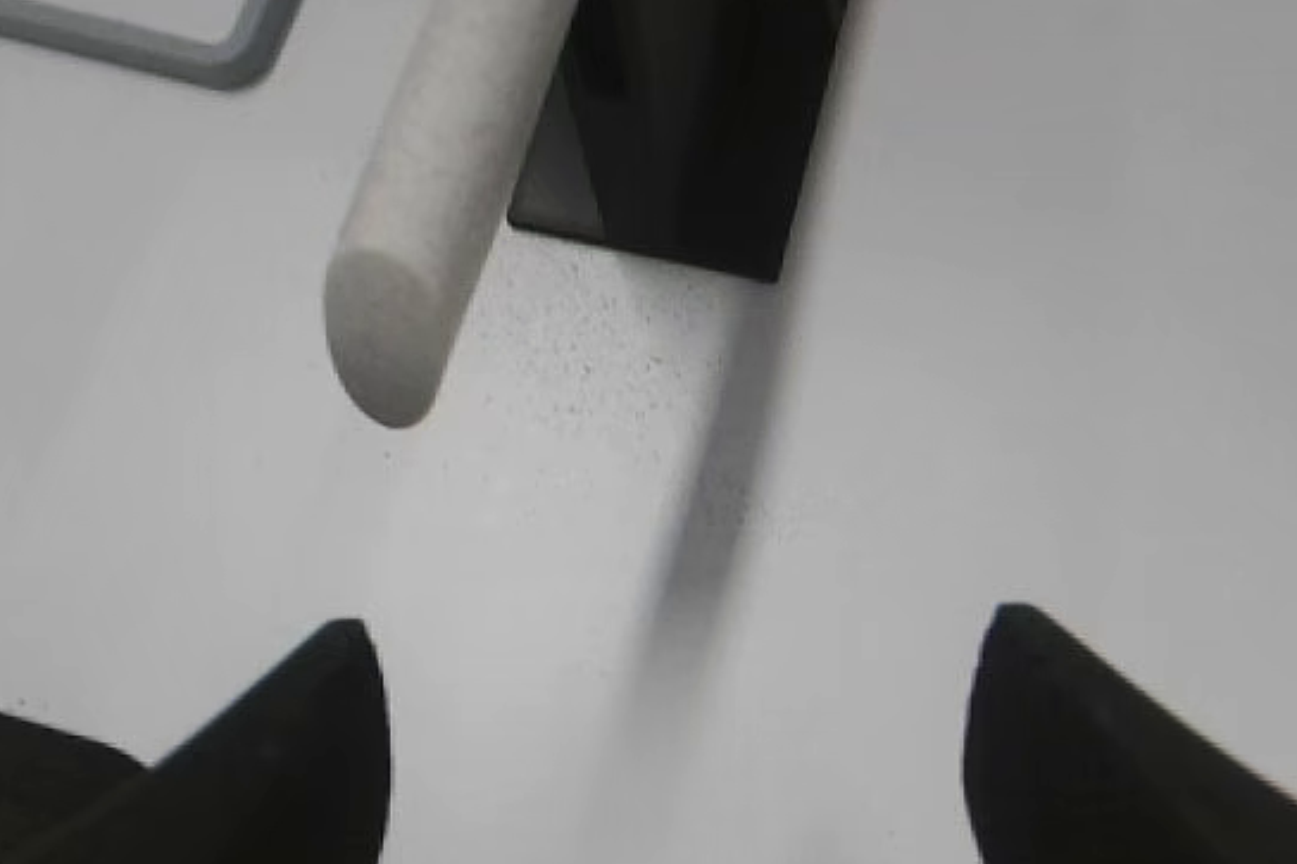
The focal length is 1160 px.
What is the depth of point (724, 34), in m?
0.306
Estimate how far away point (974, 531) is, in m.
0.300
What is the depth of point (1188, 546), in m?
0.296
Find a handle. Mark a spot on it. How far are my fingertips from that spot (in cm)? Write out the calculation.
Where the fingertips would meet: at (681, 708), depth ≈ 12.1 cm
Handle: at (441, 172), depth ≈ 16.5 cm
Forward = object depth - fingertip depth = 16.5 - 12.1 = 4.4 cm
Right of the fingertips ≈ -3.4 cm
Down from the fingertips ≈ -6.6 cm
Straight-line distance = √(forward² + right² + down²) = √(4.4² + (-3.4)² + (-6.6)²) = 8.6 cm
